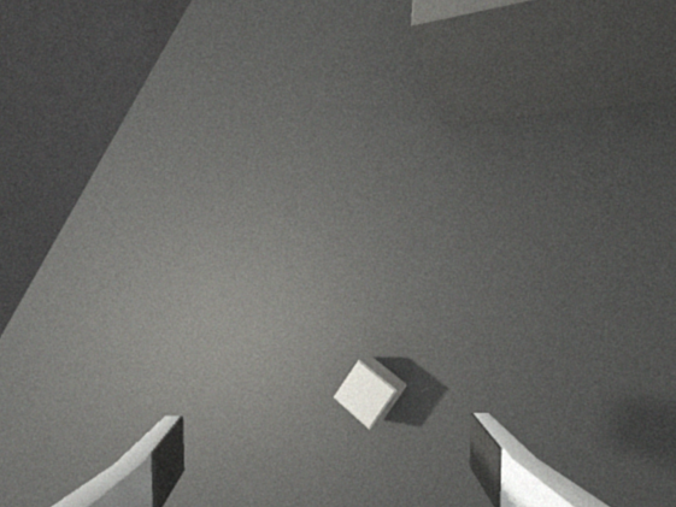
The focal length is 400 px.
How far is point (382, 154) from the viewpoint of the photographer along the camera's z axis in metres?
0.257

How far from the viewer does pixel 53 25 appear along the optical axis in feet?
6.398

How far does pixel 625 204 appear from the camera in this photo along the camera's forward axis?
0.659 ft

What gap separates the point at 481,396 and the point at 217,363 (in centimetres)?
17.3

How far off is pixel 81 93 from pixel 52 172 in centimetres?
37.2

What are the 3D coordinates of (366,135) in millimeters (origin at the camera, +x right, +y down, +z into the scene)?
(19, -77, 264)

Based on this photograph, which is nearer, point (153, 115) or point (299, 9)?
point (299, 9)

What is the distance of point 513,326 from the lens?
0.210 meters

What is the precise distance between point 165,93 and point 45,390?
27.5 cm

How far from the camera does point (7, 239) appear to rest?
179.6 centimetres

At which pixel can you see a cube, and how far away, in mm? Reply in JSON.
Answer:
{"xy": [370, 391], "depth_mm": 208}

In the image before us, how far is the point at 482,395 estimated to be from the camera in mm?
210

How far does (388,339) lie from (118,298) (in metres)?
0.228

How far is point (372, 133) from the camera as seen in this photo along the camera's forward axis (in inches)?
10.33

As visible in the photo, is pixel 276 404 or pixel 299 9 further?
pixel 299 9

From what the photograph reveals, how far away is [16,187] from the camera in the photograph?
1840 millimetres

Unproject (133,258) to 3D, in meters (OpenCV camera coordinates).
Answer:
(-0.167, 0.004, 0.327)

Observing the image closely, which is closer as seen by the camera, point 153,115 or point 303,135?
point 303,135
